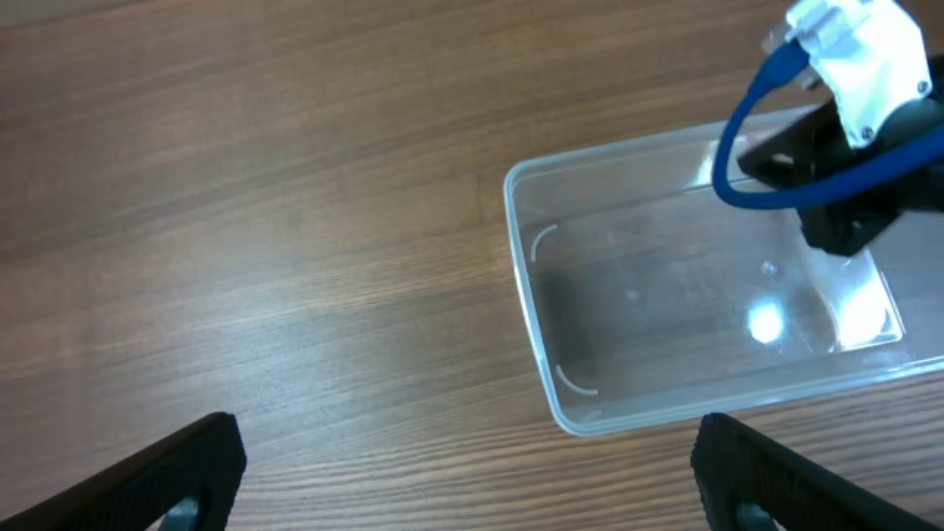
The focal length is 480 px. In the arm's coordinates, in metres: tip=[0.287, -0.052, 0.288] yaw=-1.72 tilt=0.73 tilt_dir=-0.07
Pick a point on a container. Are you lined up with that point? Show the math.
Container: at (696, 317)
Spot straight below the gripper: (498, 410)
Gap right in the image ≈ 0.166 m
Gap up in the image ≈ 0.074 m
Image right, in the arm's axes = (cos(yaw), sin(yaw)) = (cos(-1.72), sin(-1.72)) = (-0.149, -0.989)
Image up, in the arm's axes = (-sin(yaw), cos(yaw)) = (0.989, -0.149)
Move = gap right * image right + gap up * image up = 0.166 * (-0.149, -0.989) + 0.074 * (0.989, -0.149) = (0.048, -0.175) m
New position = tip + move = (0.287, -0.052) + (0.048, -0.175) = (0.335, -0.227) m
Distance to move = sqrt(0.048^2 + (-0.175)^2) = 0.181 m
Lined up (within 0.02 m)? 0.181 >= 0.02, so no
